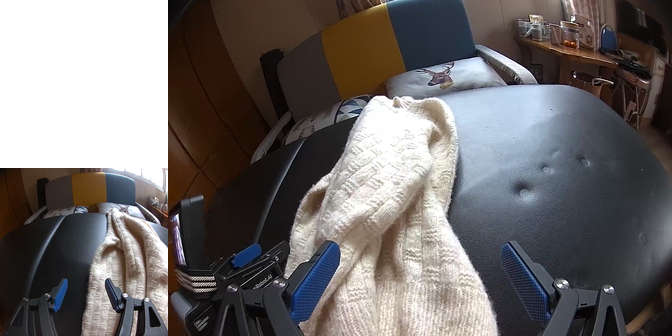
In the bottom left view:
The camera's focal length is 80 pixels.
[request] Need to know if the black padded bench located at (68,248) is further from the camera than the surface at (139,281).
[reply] yes
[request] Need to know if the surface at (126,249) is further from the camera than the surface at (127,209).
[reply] no
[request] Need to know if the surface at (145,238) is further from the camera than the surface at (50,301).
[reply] yes
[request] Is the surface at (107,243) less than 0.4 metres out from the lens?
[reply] yes
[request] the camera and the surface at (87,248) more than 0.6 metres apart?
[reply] no
